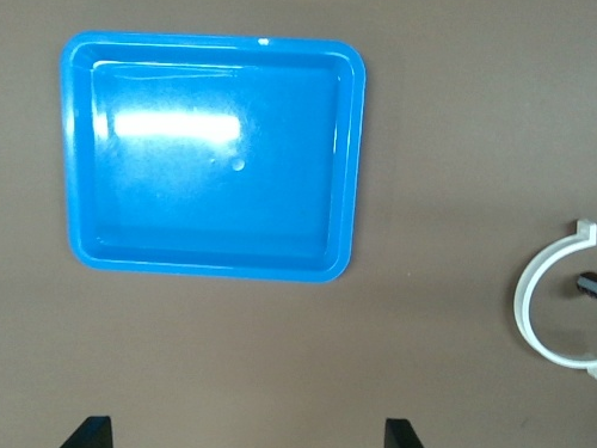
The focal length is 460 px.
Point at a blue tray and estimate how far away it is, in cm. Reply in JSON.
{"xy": [210, 147], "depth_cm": 53.9}
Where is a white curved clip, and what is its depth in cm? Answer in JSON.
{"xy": [585, 239], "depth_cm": 52.6}
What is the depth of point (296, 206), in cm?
55.2
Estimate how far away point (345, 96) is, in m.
0.507
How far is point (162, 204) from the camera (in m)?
0.556
